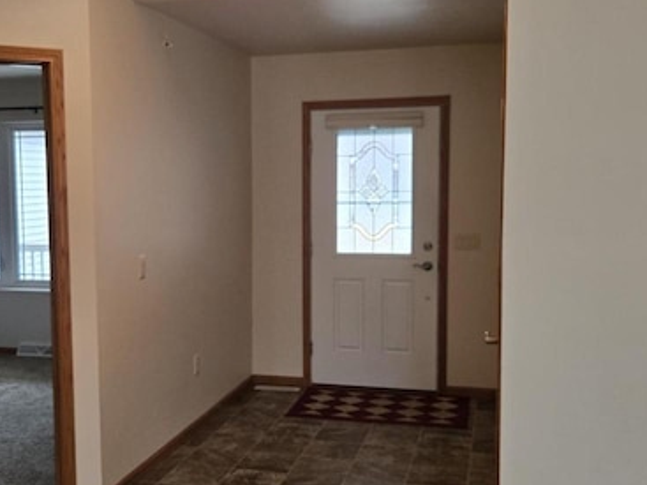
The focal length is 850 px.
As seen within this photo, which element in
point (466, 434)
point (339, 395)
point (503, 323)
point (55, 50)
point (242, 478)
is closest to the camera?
point (503, 323)

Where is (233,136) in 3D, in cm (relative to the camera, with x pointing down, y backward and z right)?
(-72, -579, -62)

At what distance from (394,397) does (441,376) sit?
1.24 ft

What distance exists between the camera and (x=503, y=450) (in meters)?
2.87

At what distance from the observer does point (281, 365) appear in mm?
6306

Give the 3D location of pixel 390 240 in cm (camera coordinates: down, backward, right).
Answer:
(-1, -612, 47)

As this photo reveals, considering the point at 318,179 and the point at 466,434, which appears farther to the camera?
the point at 318,179

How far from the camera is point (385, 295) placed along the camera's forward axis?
242 inches

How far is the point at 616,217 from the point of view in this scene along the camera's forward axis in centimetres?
276

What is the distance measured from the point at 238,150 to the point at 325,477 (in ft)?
8.23

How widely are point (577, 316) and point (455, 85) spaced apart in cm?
337

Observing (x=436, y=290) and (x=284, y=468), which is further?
(x=436, y=290)

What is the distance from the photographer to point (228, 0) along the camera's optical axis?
4.23m

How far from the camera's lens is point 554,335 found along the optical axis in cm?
281

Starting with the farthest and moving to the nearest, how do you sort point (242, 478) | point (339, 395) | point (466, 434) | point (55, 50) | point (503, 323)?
1. point (339, 395)
2. point (466, 434)
3. point (242, 478)
4. point (55, 50)
5. point (503, 323)

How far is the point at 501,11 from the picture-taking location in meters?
4.72

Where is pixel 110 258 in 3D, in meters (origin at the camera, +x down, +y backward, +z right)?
(0.07, -3.90, -1.00)

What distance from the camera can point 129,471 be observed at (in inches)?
162

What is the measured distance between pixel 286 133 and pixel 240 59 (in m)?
0.63

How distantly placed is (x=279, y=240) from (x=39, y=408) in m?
2.07

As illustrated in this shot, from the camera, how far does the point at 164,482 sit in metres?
4.17

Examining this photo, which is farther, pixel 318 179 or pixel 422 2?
pixel 318 179

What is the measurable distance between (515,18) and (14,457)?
344 centimetres
